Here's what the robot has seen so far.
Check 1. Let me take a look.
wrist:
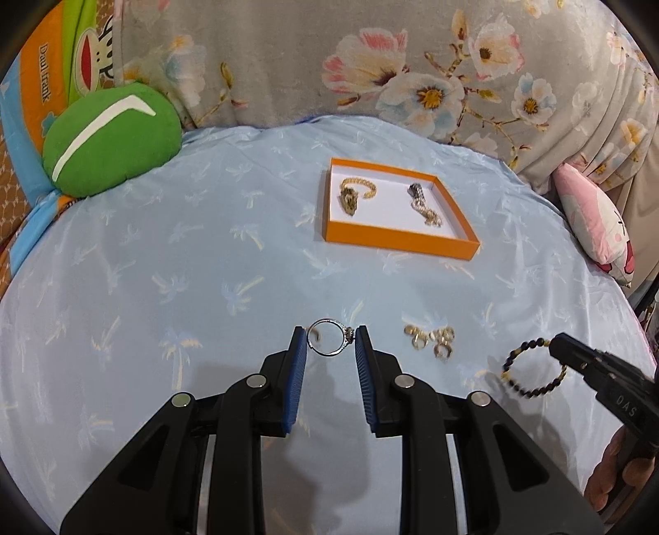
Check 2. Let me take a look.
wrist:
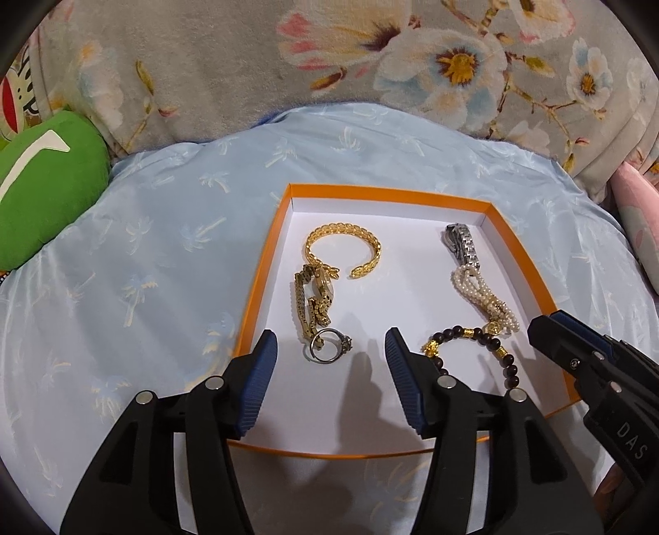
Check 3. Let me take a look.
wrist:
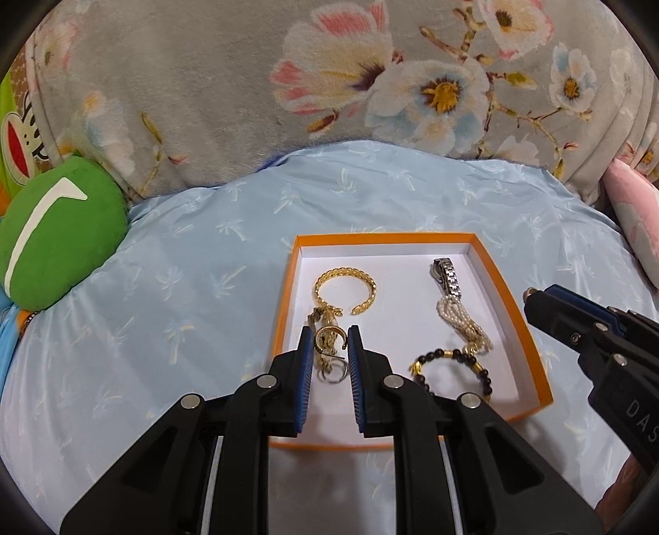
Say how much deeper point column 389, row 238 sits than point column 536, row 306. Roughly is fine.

7 inches

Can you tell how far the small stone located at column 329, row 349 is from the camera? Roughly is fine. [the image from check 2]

6 inches

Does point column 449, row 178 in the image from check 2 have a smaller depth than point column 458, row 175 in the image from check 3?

yes

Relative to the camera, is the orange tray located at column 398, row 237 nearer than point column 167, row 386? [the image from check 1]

no

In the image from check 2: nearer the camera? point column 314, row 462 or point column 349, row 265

point column 314, row 462

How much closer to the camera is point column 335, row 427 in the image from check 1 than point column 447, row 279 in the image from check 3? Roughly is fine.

3 inches

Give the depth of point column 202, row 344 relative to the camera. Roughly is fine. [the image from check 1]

7 inches

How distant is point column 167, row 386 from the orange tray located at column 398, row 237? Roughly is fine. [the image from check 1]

11 inches

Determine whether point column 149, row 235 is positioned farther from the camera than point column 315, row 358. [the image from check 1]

yes

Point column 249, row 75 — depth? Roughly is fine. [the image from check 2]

11 inches

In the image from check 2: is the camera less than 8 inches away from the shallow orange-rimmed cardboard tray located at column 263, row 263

yes

